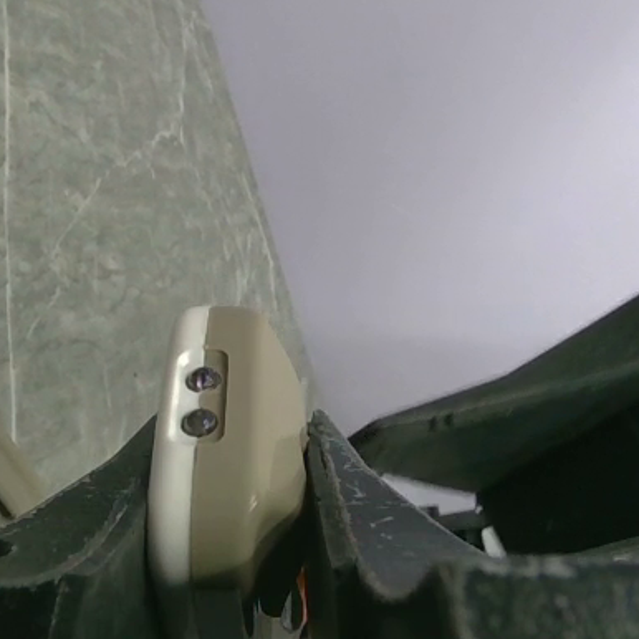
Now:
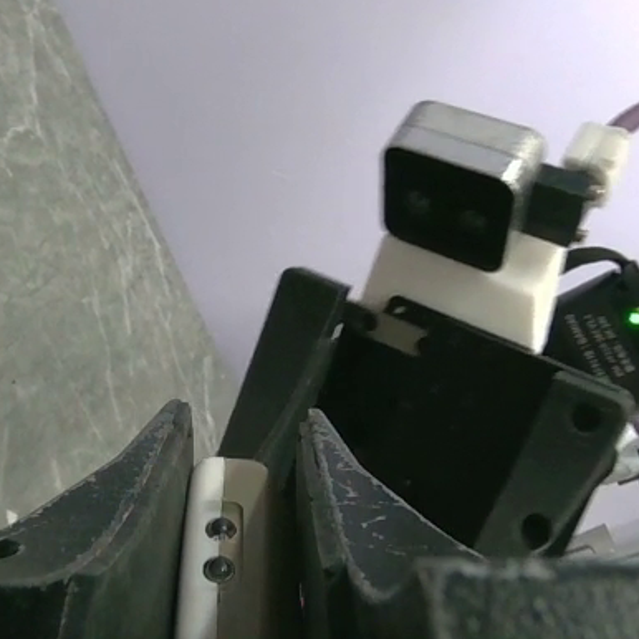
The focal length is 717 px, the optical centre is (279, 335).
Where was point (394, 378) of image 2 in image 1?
moved
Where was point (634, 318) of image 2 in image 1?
moved
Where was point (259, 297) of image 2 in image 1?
[361, 327]
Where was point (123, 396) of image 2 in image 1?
hidden
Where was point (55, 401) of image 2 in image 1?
hidden
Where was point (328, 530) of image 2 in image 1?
on the gripper
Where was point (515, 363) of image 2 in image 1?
moved
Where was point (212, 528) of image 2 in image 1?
moved
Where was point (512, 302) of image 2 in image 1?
moved
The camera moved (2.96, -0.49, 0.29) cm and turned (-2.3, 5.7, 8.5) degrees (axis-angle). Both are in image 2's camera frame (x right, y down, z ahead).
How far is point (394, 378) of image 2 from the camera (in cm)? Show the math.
Match in image 1: it moved, so can't triangulate
Depth by eye ~ 21.8 cm
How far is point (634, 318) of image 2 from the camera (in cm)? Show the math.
Match in image 1: it moved, so can't triangulate
Depth by eye ~ 26.0 cm
